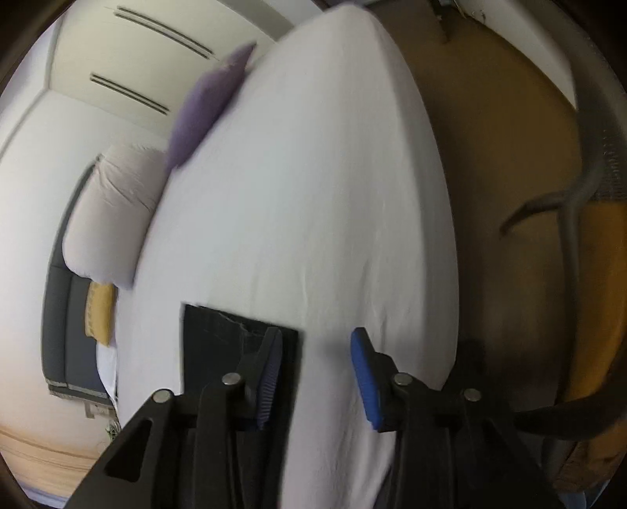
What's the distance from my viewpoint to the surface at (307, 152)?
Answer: It's 23.8 cm away.
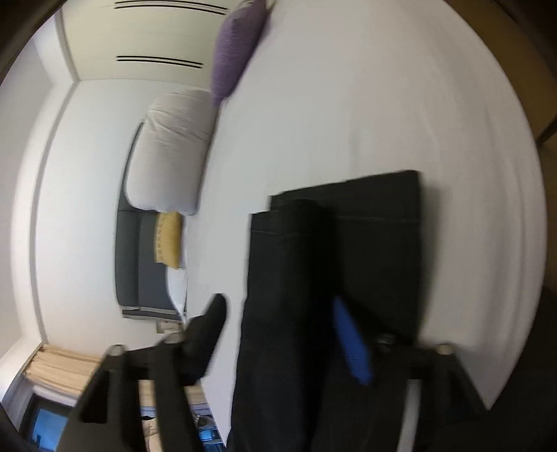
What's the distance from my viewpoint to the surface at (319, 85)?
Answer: It's 19.5 cm away.
